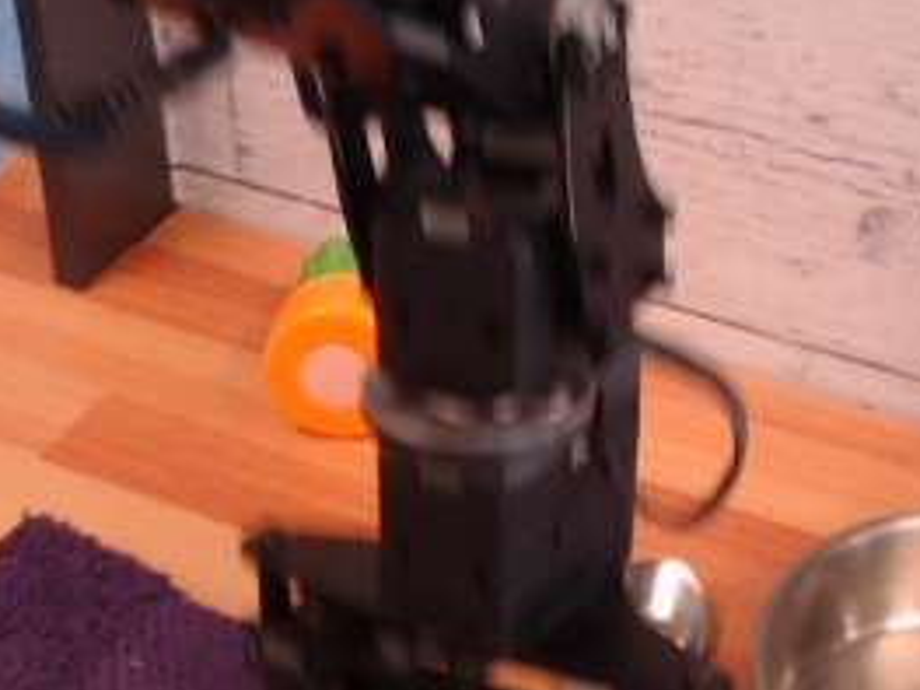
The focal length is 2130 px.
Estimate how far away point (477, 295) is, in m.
0.341
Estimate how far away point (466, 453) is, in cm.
34.9
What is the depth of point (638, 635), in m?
0.379
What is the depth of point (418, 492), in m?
0.367
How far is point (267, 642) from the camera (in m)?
0.405
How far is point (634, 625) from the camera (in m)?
0.382
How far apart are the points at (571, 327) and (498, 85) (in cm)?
5.6
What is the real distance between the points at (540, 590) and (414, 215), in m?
0.073
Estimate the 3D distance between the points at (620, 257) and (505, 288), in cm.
2.4
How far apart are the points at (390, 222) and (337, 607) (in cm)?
9.0
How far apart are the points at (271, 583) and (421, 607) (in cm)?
4.4
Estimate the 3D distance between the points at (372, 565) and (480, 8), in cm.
13.1
